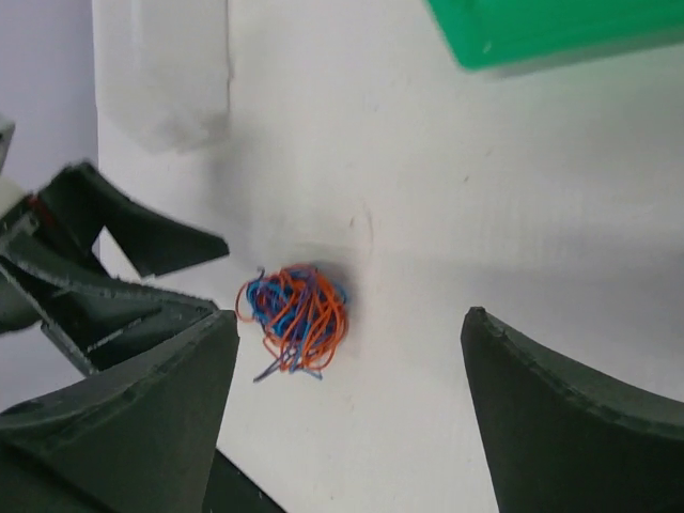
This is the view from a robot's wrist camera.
- Is the spot at pixel (359,363) less than 40 centimetres away from where the picture was taken? Write 1 for yes and 0 for no.
- 1
- Quick one: depth of the spot at pixel (102,445)?
- That's 6.9 centimetres.
- How far from the camera would you say the spot at pixel (642,137) is?
- The depth is 16.8 centimetres.
